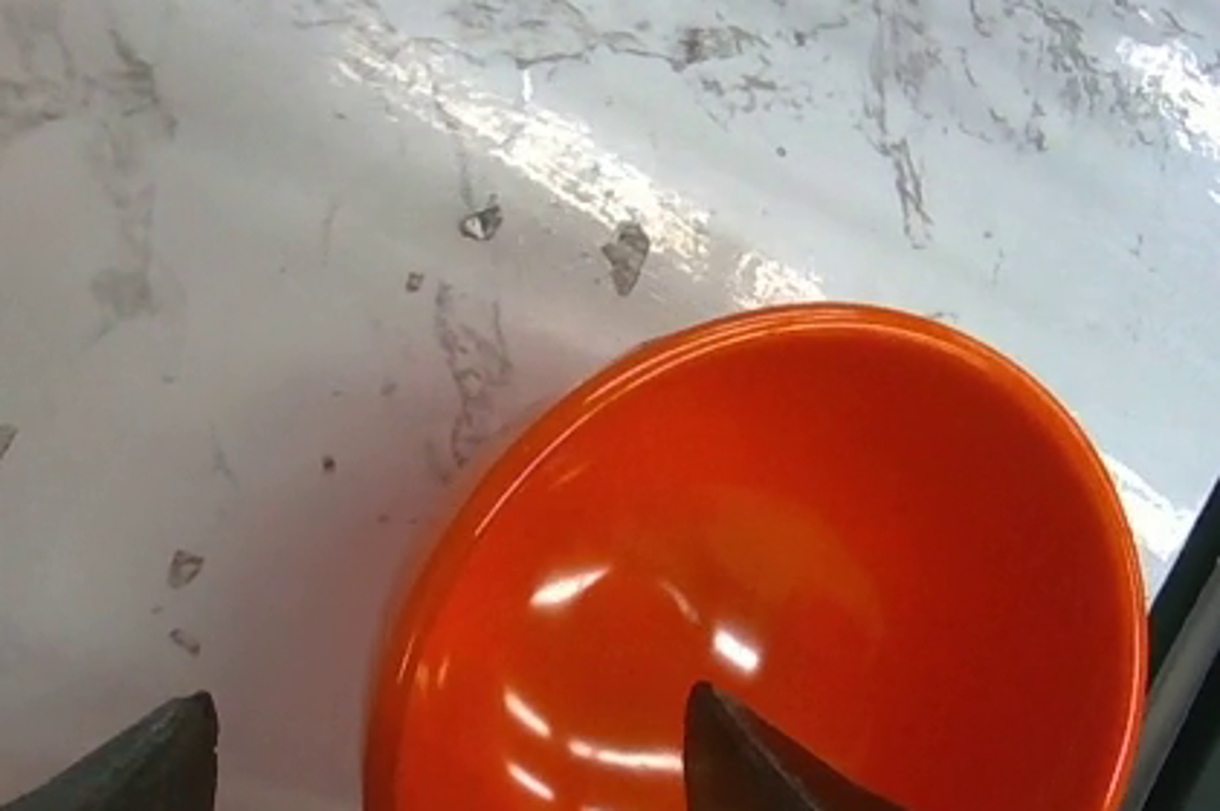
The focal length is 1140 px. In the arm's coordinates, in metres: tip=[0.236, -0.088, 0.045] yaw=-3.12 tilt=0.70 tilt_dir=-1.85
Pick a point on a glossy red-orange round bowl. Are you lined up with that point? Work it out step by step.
Glossy red-orange round bowl: at (792, 661)
Going straight down, the gripper lands at: (392, 643)
Error right in the picture ≈ 0.062 m
Error up in the picture ≈ -0.002 m
Picture right, in the arm's axes = (cos(yaw), sin(yaw)) = (cos(-3.12), sin(-3.12)) = (-1.000, -0.022)
Picture up, in the arm's axes = (-sin(yaw), cos(yaw)) = (0.022, -1.000)
Move = error right * picture right + error up * picture up = 0.062 * (-1.000, -0.022) + (-0.002) * (0.022, -1.000) = (-0.062, 0.001) m
New position = tip + move = (0.236, -0.088) + (-0.062, 0.001) = (0.174, -0.087) m
Length of the move = sqrt((-0.062)^2 + 0.001^2) = 0.062 m
Lined up (within 0.02 m)? 0.062 >= 0.02, so no
